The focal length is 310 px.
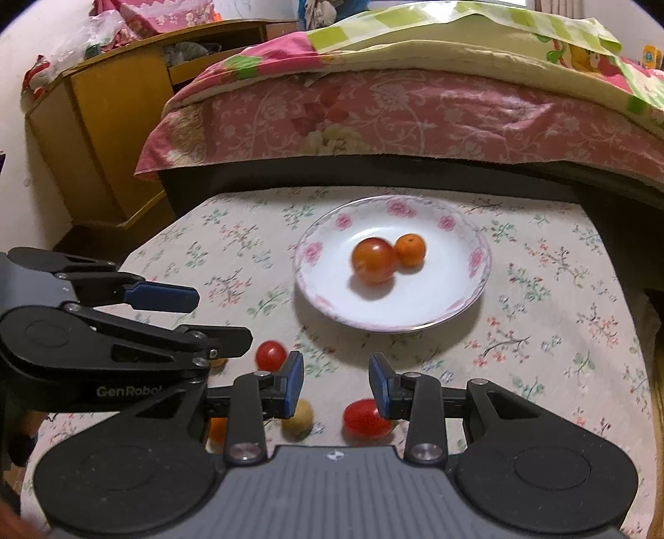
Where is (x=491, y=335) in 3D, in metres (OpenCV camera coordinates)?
(0.129, 0.039, 0.229)

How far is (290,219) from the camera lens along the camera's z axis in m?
0.38

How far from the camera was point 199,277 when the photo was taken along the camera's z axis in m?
0.33

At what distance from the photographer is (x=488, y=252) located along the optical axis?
9.63 inches

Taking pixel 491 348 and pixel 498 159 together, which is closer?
pixel 491 348

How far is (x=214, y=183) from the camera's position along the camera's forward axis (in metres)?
0.46

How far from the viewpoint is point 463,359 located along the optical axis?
219 mm

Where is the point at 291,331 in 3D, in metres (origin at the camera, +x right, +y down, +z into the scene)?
(-0.037, 0.038, 0.264)

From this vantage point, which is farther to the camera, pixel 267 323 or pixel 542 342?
pixel 267 323

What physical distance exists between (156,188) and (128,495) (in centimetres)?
98.5

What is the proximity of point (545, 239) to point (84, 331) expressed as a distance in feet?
1.28

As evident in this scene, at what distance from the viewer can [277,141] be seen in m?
0.39

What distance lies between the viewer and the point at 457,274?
265mm

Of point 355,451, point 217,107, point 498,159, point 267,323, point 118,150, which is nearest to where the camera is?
point 355,451

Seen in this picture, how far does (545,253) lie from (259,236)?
13.08 inches

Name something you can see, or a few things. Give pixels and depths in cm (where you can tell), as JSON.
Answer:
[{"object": "small red tomato", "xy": [271, 355], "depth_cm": 22.3}, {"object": "wooden cabinet", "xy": [104, 125], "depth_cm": 55.9}, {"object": "small orange", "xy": [410, 249], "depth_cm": 27.3}, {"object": "pink floral quilt", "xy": [394, 112], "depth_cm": 32.6}, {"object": "large orange-red tomato", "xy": [374, 261], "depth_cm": 25.7}, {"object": "yellowish fruit", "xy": [298, 419]}]

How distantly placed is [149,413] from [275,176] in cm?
41.4

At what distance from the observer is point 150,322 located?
0.952 ft
